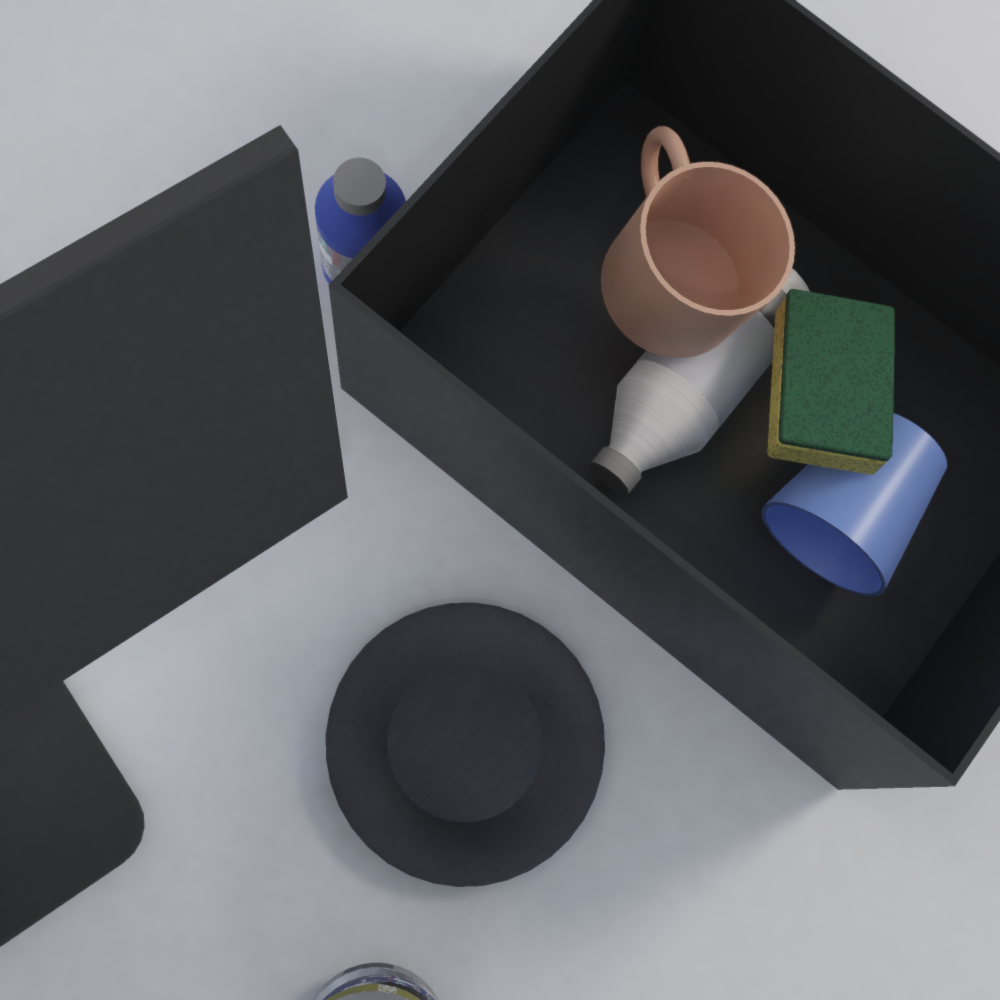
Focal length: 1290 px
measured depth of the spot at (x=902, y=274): 85.4 cm
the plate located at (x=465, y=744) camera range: 77.7 cm
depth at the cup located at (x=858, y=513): 74.2 cm
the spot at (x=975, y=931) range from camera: 78.0 cm
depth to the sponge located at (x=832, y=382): 74.3 cm
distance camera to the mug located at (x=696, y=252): 78.3 cm
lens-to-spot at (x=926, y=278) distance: 84.0 cm
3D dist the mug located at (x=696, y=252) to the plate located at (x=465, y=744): 33.0 cm
